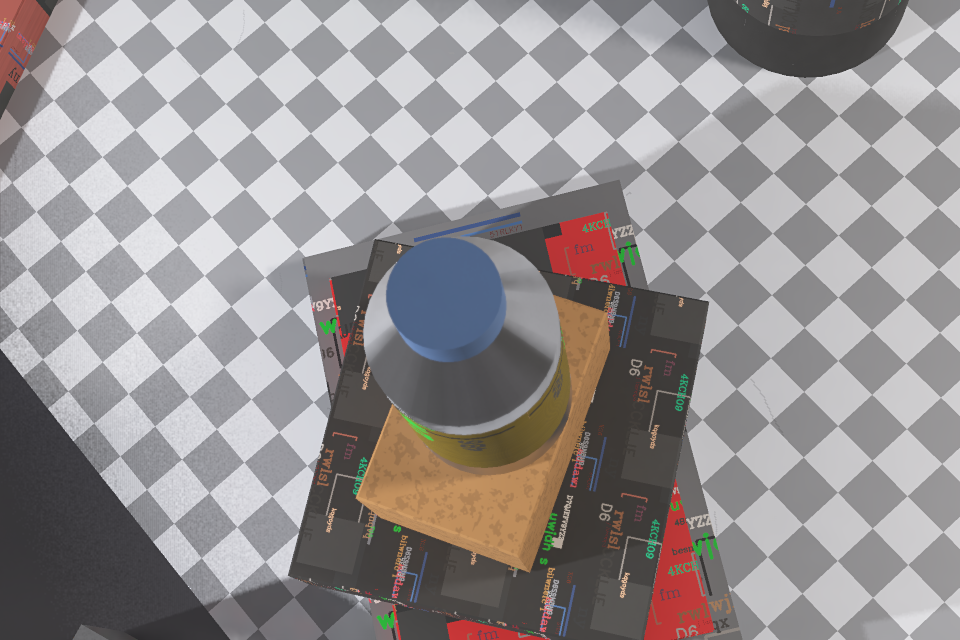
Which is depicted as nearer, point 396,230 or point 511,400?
point 511,400

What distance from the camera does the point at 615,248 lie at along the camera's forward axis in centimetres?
58.0

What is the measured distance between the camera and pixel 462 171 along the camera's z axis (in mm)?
630

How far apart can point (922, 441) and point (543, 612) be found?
18.0 centimetres

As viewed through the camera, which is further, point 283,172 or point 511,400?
point 283,172

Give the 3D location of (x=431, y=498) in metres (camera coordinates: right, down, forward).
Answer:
(-0.016, 0.059, 0.471)

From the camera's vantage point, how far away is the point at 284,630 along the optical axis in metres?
0.585

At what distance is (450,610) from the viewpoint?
51.1 centimetres

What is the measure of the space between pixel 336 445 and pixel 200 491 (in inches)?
3.97

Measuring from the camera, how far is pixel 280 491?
601 millimetres

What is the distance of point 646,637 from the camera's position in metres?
0.538

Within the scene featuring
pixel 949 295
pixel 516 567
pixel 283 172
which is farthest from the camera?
pixel 283 172

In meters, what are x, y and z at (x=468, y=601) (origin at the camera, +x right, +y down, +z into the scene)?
(-0.004, 0.101, 0.511)

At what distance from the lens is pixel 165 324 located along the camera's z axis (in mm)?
626

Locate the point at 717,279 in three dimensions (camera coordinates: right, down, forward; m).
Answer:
(0.100, -0.017, 0.605)

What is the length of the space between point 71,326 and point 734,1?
318 mm

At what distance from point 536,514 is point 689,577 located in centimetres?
9.8

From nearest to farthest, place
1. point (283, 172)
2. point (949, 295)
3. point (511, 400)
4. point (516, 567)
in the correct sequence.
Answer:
point (511, 400)
point (516, 567)
point (949, 295)
point (283, 172)

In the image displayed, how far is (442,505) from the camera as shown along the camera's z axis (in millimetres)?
470

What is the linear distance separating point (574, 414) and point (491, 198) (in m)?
0.166

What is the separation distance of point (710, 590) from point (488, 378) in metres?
0.211

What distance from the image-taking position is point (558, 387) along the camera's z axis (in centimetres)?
42.3
